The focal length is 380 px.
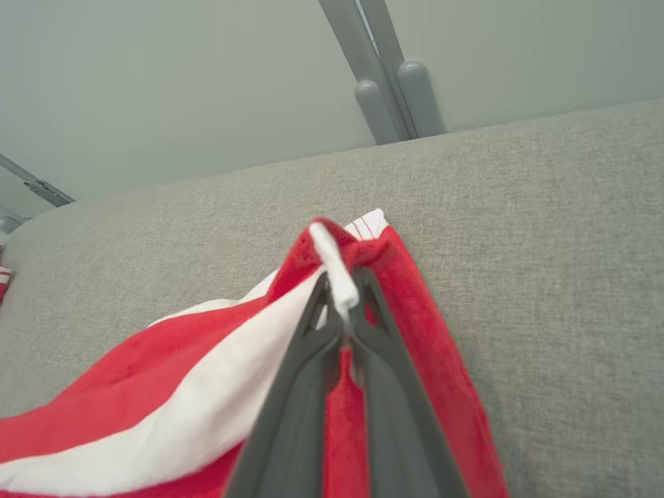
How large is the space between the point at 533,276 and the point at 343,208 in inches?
4.66

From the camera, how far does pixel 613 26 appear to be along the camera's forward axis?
40.2 cm

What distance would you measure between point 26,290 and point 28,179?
0.835 m

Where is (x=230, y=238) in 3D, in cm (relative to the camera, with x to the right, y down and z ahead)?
(-7.3, -0.8, 27.4)

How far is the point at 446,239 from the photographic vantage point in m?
0.196

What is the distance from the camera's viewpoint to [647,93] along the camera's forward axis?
0.453 m

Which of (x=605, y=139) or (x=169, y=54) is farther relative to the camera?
(x=169, y=54)

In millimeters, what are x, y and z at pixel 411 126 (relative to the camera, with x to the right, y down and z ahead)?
(125, -191, 586)

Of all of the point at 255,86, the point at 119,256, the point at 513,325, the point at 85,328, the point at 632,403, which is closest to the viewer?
the point at 632,403

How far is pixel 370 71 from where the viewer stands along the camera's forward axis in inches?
20.46

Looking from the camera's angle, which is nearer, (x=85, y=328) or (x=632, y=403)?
(x=632, y=403)

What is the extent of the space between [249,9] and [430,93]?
0.878 feet

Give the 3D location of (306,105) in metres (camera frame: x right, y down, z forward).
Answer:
(-0.038, -0.226, 0.591)

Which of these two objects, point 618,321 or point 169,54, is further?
point 169,54

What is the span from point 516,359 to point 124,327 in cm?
25.0

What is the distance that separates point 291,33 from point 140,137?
1.401 feet

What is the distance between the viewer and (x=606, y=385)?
0.433 feet

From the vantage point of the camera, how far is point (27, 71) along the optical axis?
2.175 ft

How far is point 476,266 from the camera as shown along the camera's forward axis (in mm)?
180

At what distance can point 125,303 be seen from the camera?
0.920 ft

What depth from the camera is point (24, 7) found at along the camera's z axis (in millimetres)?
546

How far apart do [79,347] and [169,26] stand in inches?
18.24

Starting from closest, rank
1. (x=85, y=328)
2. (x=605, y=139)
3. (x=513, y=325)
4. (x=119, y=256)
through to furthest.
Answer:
(x=513, y=325), (x=605, y=139), (x=85, y=328), (x=119, y=256)
